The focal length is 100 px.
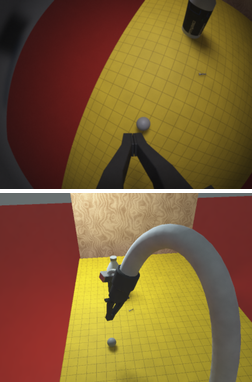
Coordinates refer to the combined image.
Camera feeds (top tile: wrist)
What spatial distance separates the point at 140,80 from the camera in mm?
268

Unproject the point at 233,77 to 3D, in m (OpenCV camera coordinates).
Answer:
(0.333, -0.054, 0.193)

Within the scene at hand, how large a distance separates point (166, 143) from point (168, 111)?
0.084 metres

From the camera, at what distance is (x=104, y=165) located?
26.4 centimetres

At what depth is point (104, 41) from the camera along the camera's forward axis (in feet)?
3.506

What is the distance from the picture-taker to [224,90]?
0.659 feet

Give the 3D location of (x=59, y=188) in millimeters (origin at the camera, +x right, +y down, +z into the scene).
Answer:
(-1218, 1731, 1044)

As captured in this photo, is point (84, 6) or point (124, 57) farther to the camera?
point (84, 6)

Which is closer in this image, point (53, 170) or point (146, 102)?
point (146, 102)

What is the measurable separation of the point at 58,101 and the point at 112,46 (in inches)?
37.53

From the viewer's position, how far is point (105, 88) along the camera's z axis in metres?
0.290

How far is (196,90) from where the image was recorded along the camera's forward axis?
22.7 centimetres

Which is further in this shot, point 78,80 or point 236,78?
point 78,80

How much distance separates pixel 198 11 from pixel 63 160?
1771mm

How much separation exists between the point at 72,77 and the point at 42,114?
2.835 feet

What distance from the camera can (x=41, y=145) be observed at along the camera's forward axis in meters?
1.209

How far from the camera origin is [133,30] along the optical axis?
0.291 m
